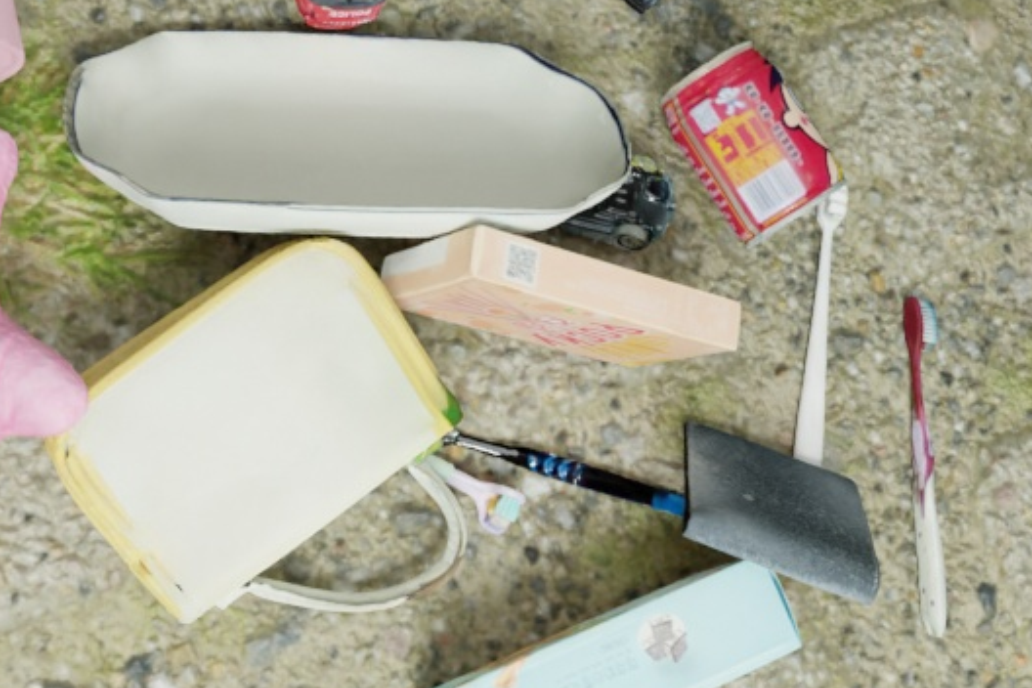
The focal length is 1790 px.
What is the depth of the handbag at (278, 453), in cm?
82.6
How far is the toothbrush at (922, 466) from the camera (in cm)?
97.3
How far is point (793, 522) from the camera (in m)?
0.87
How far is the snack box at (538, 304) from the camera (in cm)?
86.2
